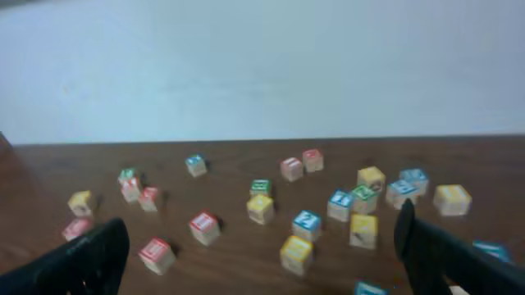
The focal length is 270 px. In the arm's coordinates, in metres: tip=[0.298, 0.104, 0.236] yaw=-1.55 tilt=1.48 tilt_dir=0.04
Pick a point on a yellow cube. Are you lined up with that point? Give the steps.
Yellow cube: pixel (371, 176)
Where the gripper would land if lowered vertically: below the image
Offset right in the image ≈ 0.142 m
Offset up in the image ≈ 0.283 m
Image right, in the arm's axes = (cos(yaw), sin(yaw)) = (cos(-1.55), sin(-1.55)) = (0.021, -1.000)
Image up, in the arm's axes = (-sin(yaw), cos(yaw)) = (1.000, 0.021)
Move = offset right × image right + offset up × image up = 0.142 × (0.021, -1.000) + 0.283 × (1.000, 0.021) = (0.286, -0.136) m
New position = tip + move = (0.298, 0.104) + (0.286, -0.136) = (0.584, -0.032) m
Distance to move = √(0.286² + (-0.136)²) = 0.317 m
Lined up (within 0.02 m)? 0.317 ≥ 0.02, so no
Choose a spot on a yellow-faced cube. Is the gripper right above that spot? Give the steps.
Yellow-faced cube: pixel (298, 248)
Where the gripper would land if lowered vertically: below the image
Offset right in the image ≈ 0.009 m
Offset up in the image ≈ 0.160 m
Image right, in the arm's axes = (cos(yaw), sin(yaw)) = (cos(-1.55), sin(-1.55)) = (0.021, -1.000)
Image up, in the arm's axes = (-sin(yaw), cos(yaw)) = (1.000, 0.021)
Move = offset right × image right + offset up × image up = 0.009 × (0.021, -1.000) + 0.160 × (1.000, 0.021) = (0.160, -0.006) m
New position = tip + move = (0.298, 0.104) + (0.160, -0.006) = (0.458, 0.098) m
Distance to move = √(0.160² + (-0.006)²) = 0.160 m
Lined up (within 0.02 m)? 0.160 ≥ 0.02, so no
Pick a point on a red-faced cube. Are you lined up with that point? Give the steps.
Red-faced cube: pixel (157, 256)
Where the gripper would land if lowered vertically: below the image
Offset right in the image ≈ -0.177 m
Offset up in the image ≈ 0.169 m
Image right, in the arm's axes = (cos(yaw), sin(yaw)) = (cos(-1.55), sin(-1.55)) = (0.021, -1.000)
Image up, in the arm's axes = (-sin(yaw), cos(yaw)) = (1.000, 0.021)
Move = offset right × image right + offset up × image up = -0.177 × (0.021, -1.000) + 0.169 × (1.000, 0.021) = (0.165, 0.181) m
New position = tip + move = (0.298, 0.104) + (0.165, 0.181) = (0.463, 0.285) m
Distance to move = √(0.165² + 0.181²) = 0.245 m
Lined up (within 0.02 m)? 0.245 ≥ 0.02, so no
